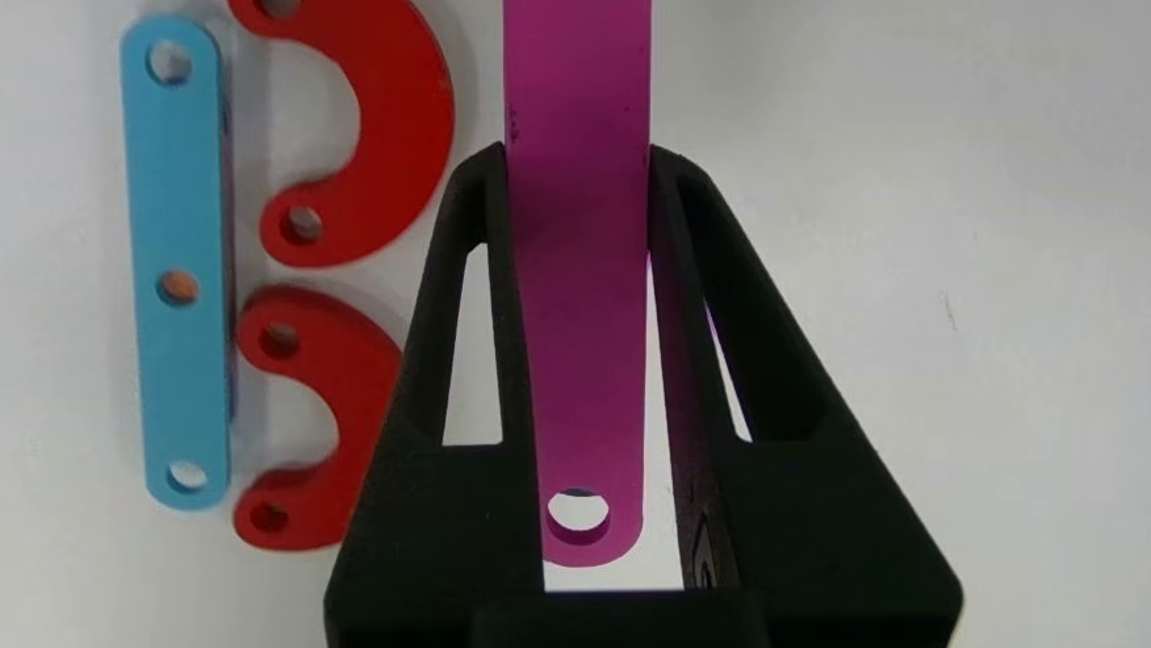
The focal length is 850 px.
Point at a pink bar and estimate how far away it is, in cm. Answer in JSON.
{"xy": [578, 8], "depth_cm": 11.8}
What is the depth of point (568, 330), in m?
0.131
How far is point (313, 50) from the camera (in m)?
0.185
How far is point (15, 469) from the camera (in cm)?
21.8
